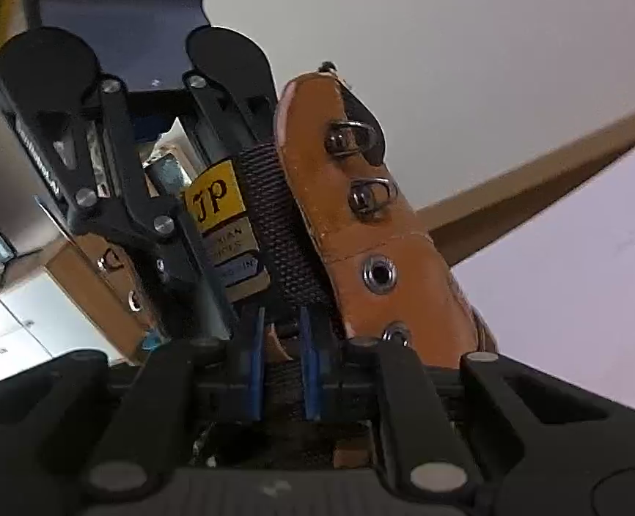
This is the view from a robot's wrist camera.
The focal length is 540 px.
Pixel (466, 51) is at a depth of 1.38 metres.
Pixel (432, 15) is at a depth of 1.33 metres.
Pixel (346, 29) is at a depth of 1.40 metres.
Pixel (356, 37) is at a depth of 1.41 metres.
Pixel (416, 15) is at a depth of 1.34 metres.
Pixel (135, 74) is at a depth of 0.20 metres.
